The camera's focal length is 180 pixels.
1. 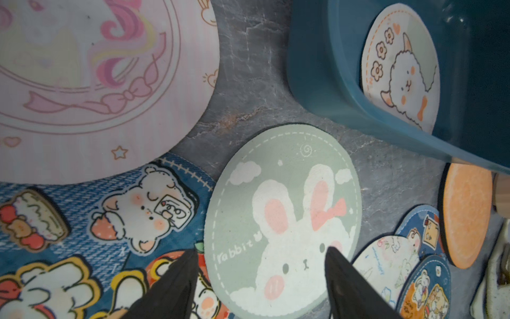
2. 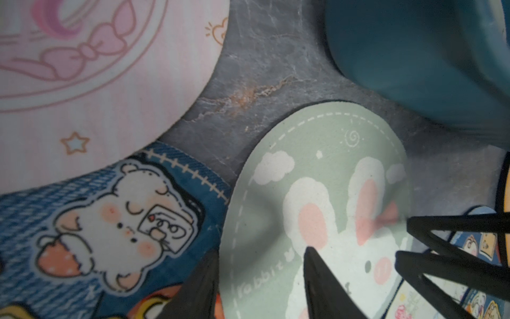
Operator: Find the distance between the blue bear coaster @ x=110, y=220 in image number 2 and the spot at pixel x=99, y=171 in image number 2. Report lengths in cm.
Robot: Approximately 2.1 centimetres.
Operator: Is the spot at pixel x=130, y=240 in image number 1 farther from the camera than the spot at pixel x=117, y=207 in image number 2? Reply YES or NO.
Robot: YES.
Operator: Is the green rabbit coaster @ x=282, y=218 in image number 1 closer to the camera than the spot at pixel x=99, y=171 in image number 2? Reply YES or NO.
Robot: NO.
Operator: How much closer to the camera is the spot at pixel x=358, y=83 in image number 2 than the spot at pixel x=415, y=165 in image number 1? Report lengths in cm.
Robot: 13.8 centimetres.
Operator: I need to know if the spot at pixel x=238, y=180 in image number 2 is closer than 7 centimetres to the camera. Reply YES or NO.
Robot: NO.
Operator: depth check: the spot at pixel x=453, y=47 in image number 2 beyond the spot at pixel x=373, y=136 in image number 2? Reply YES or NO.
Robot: NO.
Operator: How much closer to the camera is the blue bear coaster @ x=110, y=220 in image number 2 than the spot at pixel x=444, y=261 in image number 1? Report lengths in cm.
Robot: 21.3 centimetres.
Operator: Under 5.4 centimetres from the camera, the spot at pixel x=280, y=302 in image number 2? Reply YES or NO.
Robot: NO.
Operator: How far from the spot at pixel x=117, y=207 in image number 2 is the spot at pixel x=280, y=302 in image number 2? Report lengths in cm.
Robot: Approximately 10.8 centimetres.
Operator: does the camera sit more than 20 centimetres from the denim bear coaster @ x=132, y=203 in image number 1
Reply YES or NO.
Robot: NO.
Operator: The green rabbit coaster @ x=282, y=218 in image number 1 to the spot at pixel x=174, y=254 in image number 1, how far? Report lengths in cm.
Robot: Approximately 9.3 centimetres.
